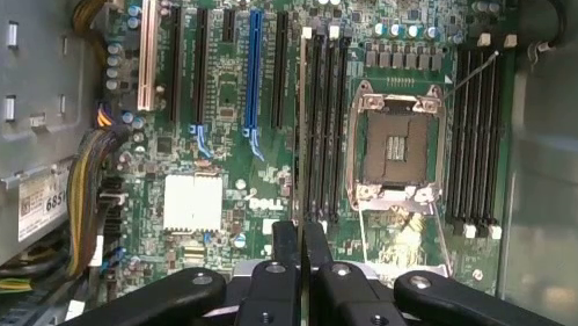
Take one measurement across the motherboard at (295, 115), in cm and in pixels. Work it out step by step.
Real size ≈ 31.2 cm
Edge pixels: (108, 116), (509, 115)
Size in the image = sqrt((509 - 108)^2 + (116 - 115)^2) = 401 px
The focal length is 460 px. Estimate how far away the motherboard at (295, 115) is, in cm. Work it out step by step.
Distance = focal length * real size / size in the image = 460 * 31.2 / 401 = 35.8 cm
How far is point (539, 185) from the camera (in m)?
0.329
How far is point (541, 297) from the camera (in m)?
0.321
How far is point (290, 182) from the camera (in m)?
0.360
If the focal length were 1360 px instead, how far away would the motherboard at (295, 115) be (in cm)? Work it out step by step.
Distance = focal length * real size / size in the image = 1360 * 31.2 / 401 = 105.8 cm
